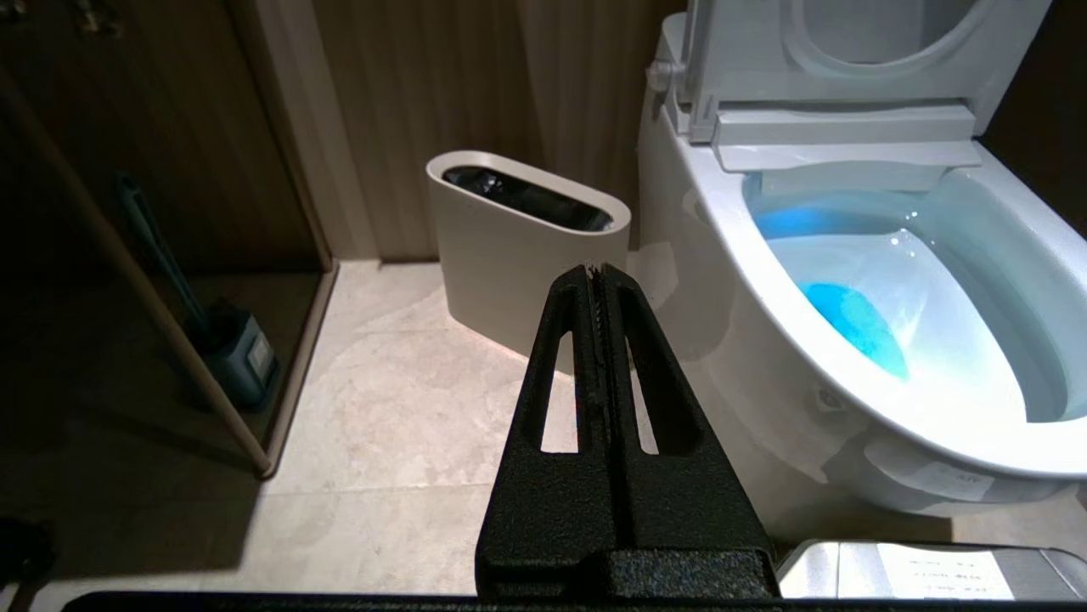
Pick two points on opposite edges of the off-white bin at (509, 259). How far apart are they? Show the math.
True size ≈ 31.0 cm
Edge pixels: (483, 334), (541, 171)
Apparent size = sqrt((541 - 483)^2 + (334 - 171)^2) = 173 px
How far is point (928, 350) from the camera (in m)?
0.661
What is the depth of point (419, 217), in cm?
109.6
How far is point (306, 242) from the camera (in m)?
1.112
